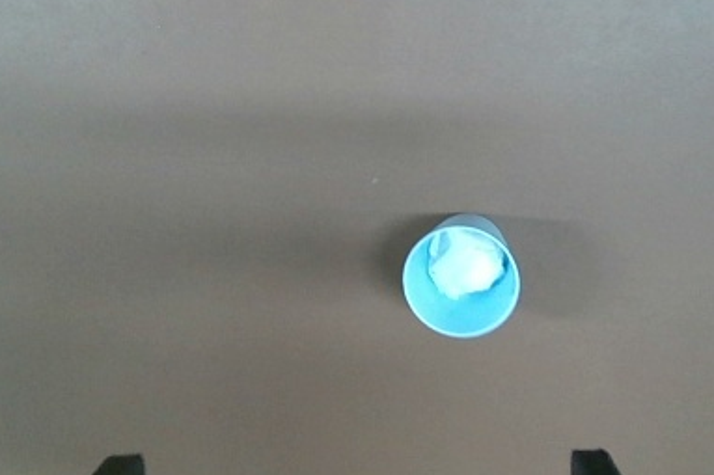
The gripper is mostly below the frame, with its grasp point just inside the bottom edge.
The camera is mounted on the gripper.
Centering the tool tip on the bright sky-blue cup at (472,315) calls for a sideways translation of 6 cm to the right.
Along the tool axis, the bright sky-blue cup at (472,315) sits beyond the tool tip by 34 cm.
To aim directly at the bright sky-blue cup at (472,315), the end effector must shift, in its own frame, down.
